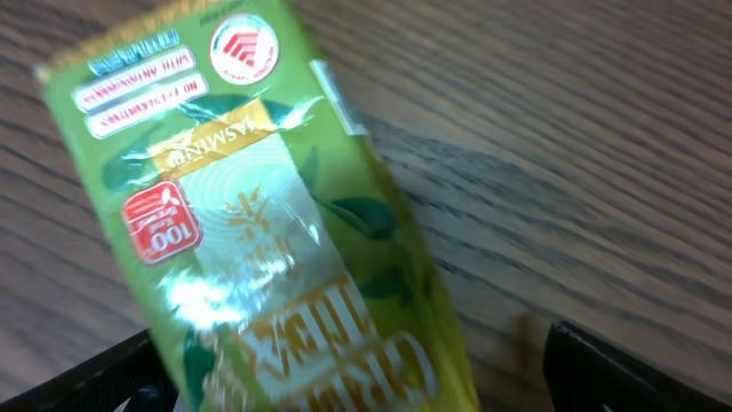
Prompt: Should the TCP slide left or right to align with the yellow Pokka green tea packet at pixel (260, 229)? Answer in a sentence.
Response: The lateral correction needed for the yellow Pokka green tea packet at pixel (260, 229) is to the left.

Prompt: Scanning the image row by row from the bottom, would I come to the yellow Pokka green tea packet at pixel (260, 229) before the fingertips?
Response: No.

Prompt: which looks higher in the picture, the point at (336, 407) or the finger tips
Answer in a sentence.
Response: The finger tips are higher in the picture.

